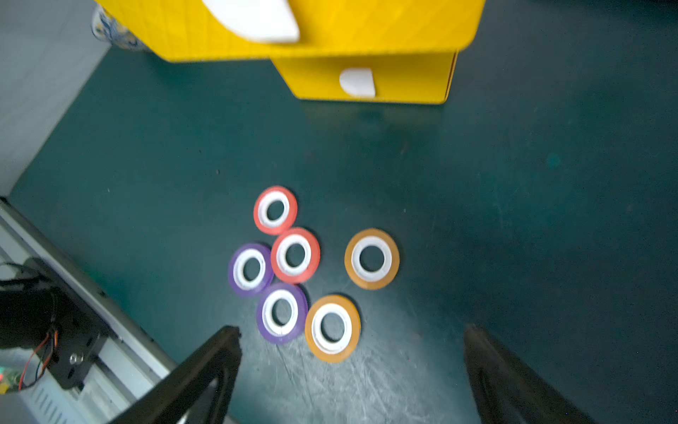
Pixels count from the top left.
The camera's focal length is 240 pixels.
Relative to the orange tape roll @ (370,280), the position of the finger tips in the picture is lower.
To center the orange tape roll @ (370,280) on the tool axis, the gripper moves 0.02 m right and 0.08 m down.
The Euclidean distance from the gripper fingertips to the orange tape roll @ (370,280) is 0.14 m.
